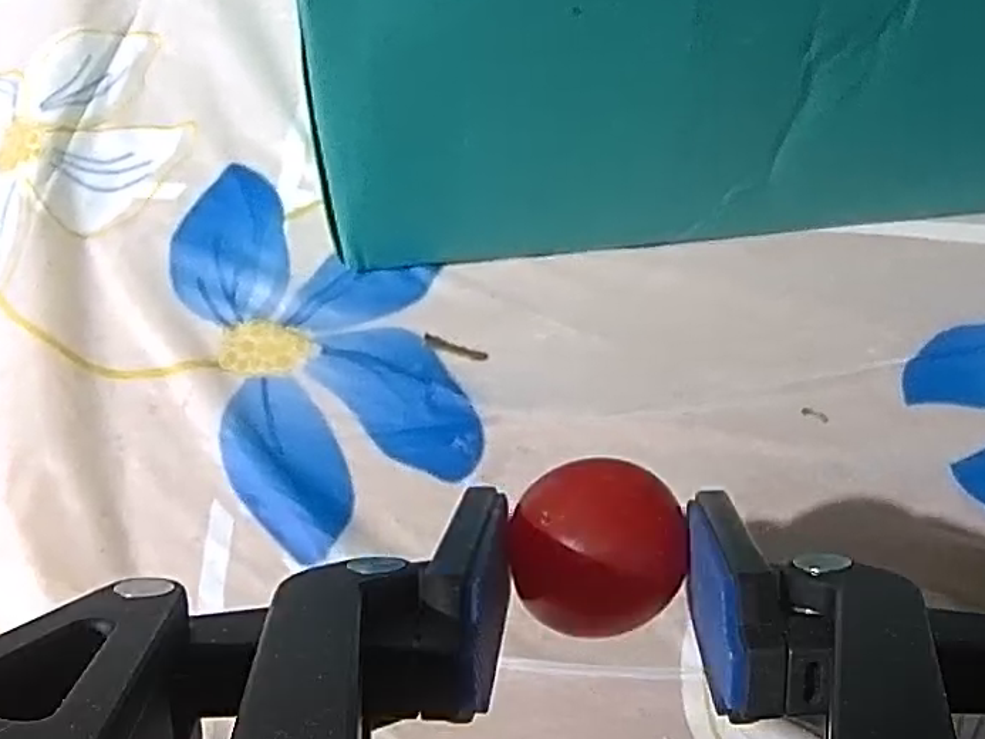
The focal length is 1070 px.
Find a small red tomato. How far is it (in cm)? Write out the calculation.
Pixel: (599, 539)
Endpoints: (597, 458), (597, 635)
Size in pixels = 635 − 458 = 177 px
Real size ≈ 2.4 cm
Depth = focal length × real size / size in pixels = 1070 × 2.4 / 177 = 14.5 cm
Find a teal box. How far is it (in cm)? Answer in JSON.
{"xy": [701, 44], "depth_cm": 21.4}
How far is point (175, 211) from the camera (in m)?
0.264
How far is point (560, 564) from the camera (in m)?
0.136
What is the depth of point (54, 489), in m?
0.211
